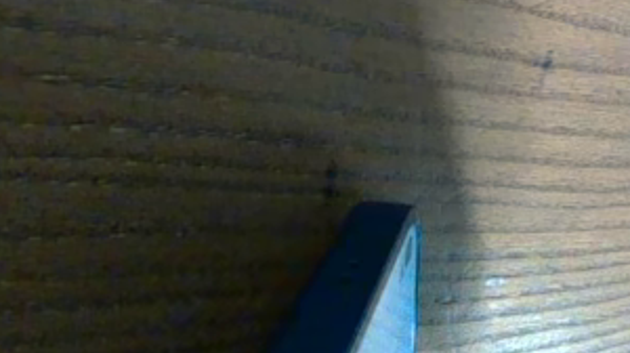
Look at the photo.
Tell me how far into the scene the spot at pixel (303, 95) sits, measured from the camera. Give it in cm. 8.2 cm
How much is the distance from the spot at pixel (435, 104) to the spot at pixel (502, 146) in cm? 1.6 cm
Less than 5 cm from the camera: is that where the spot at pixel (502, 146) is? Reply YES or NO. NO
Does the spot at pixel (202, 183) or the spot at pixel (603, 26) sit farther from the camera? The spot at pixel (603, 26)
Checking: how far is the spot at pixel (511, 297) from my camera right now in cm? 11.3 cm
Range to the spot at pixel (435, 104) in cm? 9.2 cm
